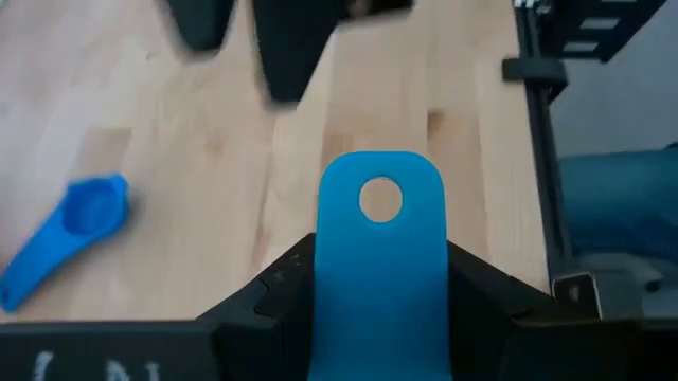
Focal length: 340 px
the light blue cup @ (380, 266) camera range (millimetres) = 72
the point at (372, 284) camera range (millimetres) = 71
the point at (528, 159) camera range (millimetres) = 297
